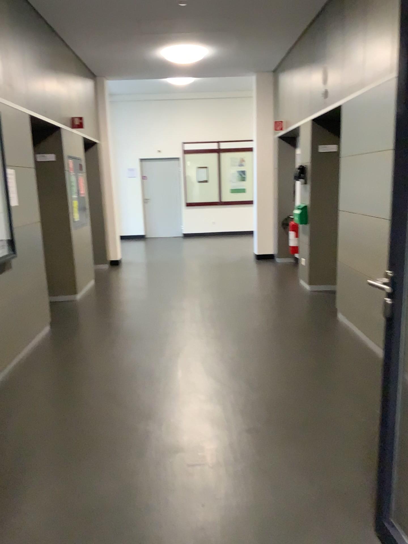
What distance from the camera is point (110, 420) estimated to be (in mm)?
2752

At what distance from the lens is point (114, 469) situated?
2285 mm

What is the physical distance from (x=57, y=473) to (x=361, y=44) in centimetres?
378

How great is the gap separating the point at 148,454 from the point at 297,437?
824mm

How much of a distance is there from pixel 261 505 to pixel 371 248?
226 centimetres

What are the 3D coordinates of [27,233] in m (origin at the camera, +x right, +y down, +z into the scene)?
(-1.58, -0.33, 4.04)

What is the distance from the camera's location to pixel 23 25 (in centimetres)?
394

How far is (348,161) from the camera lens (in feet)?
13.6

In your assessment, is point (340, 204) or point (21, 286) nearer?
point (21, 286)

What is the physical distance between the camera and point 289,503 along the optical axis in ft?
6.61

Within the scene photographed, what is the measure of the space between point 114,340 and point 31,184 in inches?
62.7

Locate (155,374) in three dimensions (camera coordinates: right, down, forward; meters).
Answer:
(-0.37, 0.78, 3.40)

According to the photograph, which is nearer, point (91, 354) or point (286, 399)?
point (286, 399)

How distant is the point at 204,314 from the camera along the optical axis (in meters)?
4.87

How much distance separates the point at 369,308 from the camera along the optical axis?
381cm

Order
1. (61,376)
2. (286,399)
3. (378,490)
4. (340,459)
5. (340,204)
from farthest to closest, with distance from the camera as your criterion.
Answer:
(340,204)
(61,376)
(286,399)
(340,459)
(378,490)

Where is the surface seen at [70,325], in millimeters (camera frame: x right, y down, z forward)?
(-1373, 558, 4613)

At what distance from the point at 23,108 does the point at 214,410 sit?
3210mm

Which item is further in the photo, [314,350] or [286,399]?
[314,350]

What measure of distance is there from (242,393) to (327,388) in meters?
0.58

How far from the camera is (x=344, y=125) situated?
413 centimetres

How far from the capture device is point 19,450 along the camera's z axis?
8.15ft

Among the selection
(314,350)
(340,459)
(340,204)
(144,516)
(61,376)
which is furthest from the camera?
(340,204)
